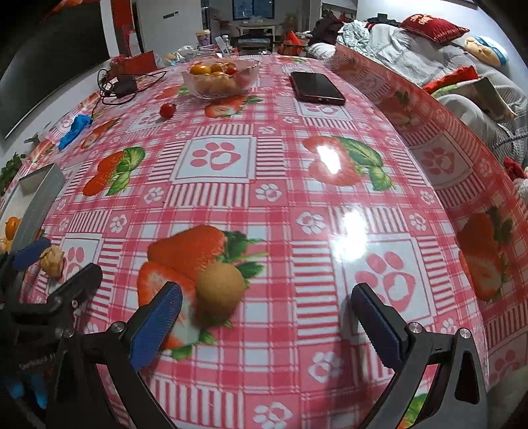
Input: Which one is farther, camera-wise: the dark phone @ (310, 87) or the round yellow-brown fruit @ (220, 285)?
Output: The dark phone.
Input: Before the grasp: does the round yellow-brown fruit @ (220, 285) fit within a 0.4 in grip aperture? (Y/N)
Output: N.
